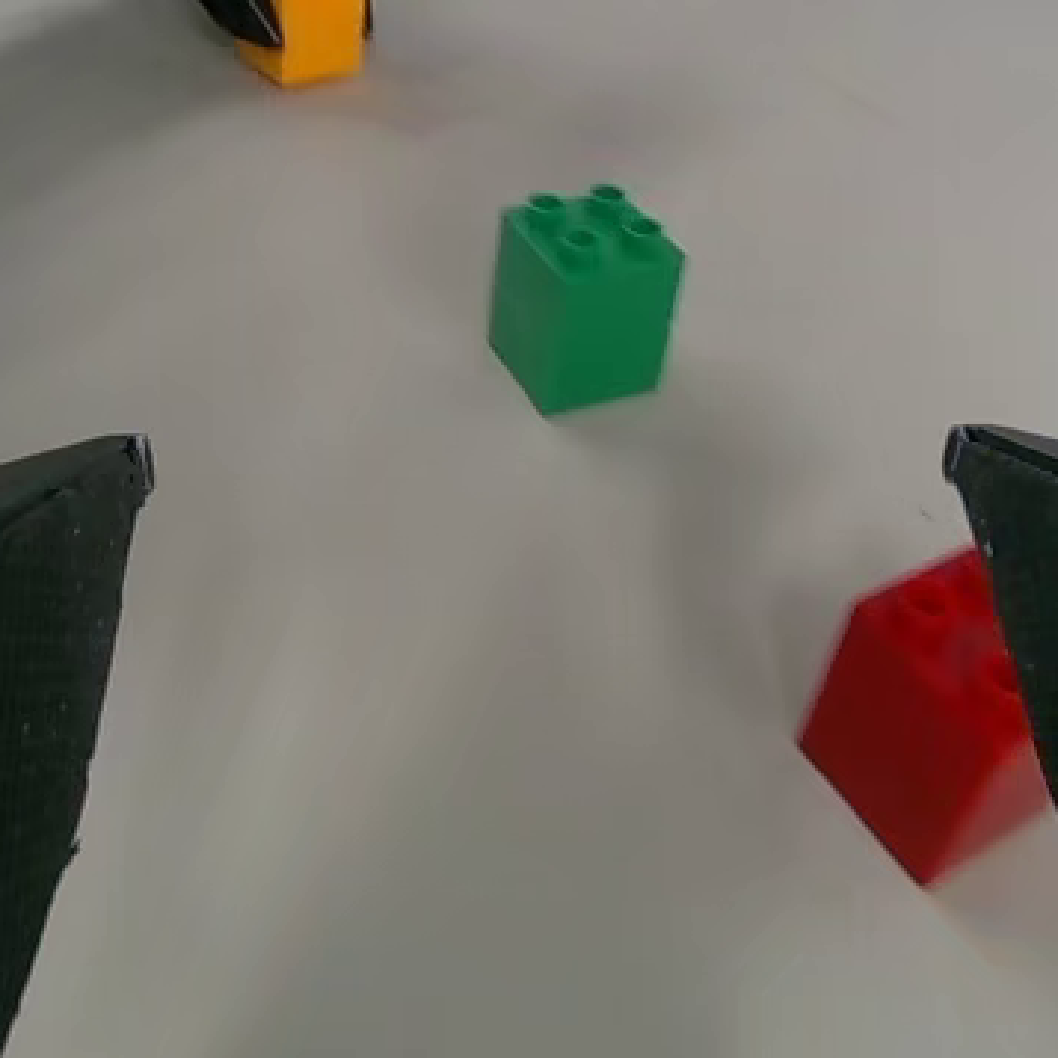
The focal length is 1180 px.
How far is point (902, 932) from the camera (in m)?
0.171
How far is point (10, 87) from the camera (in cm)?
37.7
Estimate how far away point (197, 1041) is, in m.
0.151
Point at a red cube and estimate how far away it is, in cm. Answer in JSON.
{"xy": [917, 727], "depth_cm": 17.3}
